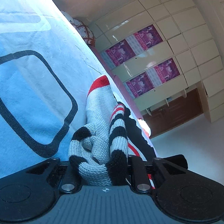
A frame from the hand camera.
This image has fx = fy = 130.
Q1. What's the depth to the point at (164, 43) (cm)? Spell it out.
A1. Two hundred three centimetres.

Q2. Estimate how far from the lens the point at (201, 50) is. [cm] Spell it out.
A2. One hundred ninety-two centimetres.

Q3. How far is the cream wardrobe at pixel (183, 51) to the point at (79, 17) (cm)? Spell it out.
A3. One hundred ninety-two centimetres.

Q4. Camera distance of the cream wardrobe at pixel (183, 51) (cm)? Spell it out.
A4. Two hundred three centimetres.

